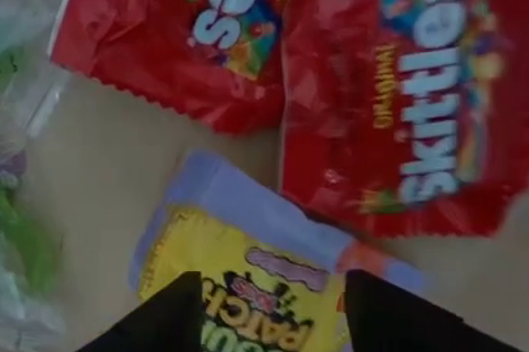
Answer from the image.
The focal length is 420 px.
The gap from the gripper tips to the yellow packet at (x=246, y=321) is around 1.3 cm.
